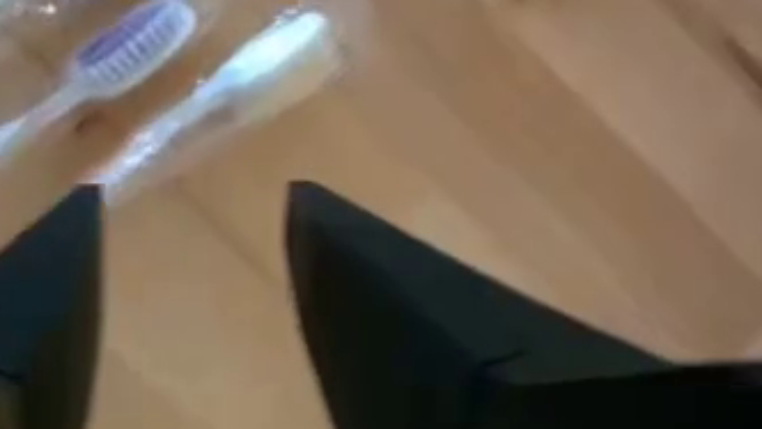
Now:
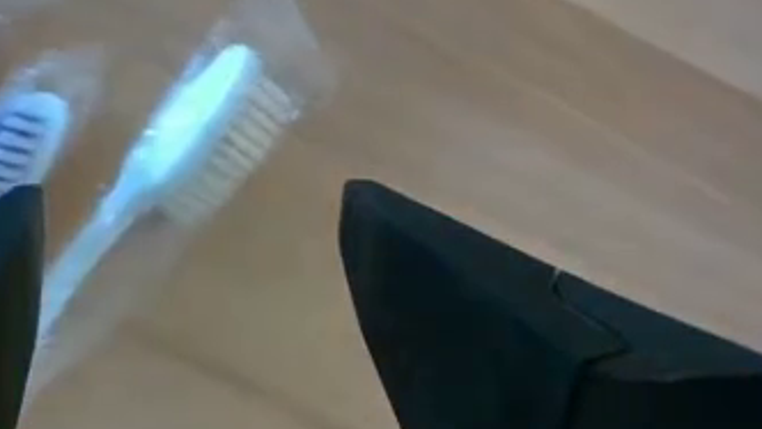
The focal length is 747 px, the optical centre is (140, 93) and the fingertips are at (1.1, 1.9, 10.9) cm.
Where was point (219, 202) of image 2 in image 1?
[268, 118]
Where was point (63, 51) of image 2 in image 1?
out of view
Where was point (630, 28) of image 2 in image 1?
[574, 89]
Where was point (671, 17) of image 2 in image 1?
[604, 91]
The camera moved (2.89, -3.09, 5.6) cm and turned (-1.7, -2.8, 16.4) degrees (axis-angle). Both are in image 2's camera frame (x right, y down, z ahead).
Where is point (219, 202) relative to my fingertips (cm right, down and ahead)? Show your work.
Same point in image 1: (268, 118)
Lens distortion: small
Corrected for the turn = (268, 118) rotated by (1.7, 2.8, -16.4) degrees = (304, 54)
Parallax in y = 54 - 202 = -148 px
Pixels from centre = 54 - 93 = -39 px
Depth = (focal length × move down - pixels from centre × move ahead) / parallax = (747 × (-3.09) - (-39) × 5.6) / (-148) = (-2308.23 - (-218.4)) / (-148) = -2089.83 / (-148) = 14.1 cm
Right of the camera = (x - centre x) × depth / focal length = (219 - 140) × 14.1 / 747 = 1.5 cm
Down from the camera = (y - centre y) × depth / focal length = (202 - 93) × 14.1 / 747 = 2.1 cm
Offset = (right, down, depth) - fingertips = (1.5, 2.1, 14.1) - (1.1, 1.9, 10.9) = (0.4, 0.2, 3.2) cm
Between the fingers? no
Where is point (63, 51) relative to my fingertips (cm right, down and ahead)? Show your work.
Same point in image 1: out of view, so can't triangulate
Depth ≈ 13.4 cm
Right of the camera = (x - centre x) × depth / focal length = (63 - 140) × 13.4 / 747 = -1.4 cm
Down from the camera = (y - centre y) × depth / focal length = (51 - 93) × 13.4 / 747 = -0.8 cm
Offset = (right, down, depth) - fingertips = (-1.4, -0.8, 13.4) - (1.1, 1.9, 10.9) = (-2.5, -2.7, 2.5) cm
Between the fingers? no
